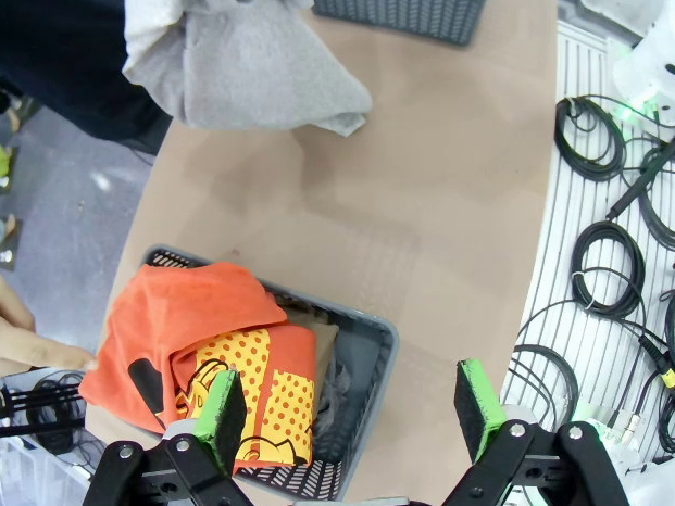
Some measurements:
Euclidean the orange-red garment at (195, 340)–pixel (358, 198): 321 millimetres
the orange-red garment at (195, 340) range from camera: 286 millimetres
farther from viewpoint pixel (194, 58) vs pixel (491, 217): Pixel (491, 217)
pixel (629, 12) z distance from camera: 1432 millimetres
